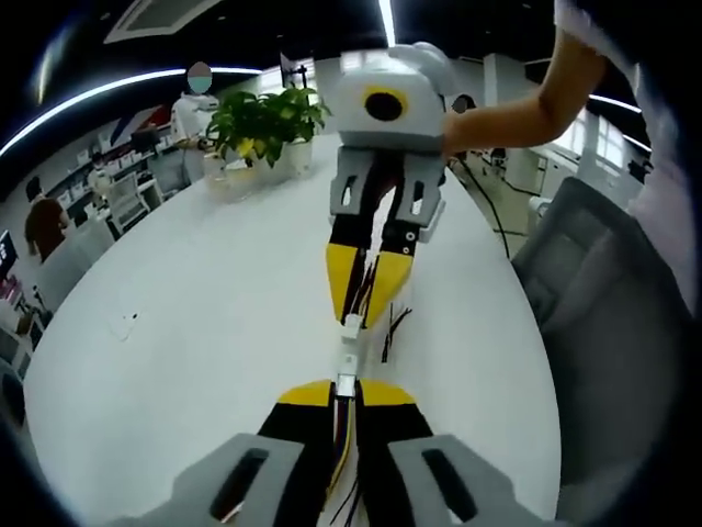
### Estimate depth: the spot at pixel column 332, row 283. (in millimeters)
146 mm

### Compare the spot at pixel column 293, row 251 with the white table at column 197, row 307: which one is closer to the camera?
the white table at column 197, row 307

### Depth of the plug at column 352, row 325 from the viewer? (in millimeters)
137 mm

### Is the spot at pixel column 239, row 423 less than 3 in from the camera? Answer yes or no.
no

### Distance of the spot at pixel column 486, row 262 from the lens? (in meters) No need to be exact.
0.31 m

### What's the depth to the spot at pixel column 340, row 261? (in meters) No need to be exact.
0.15 m

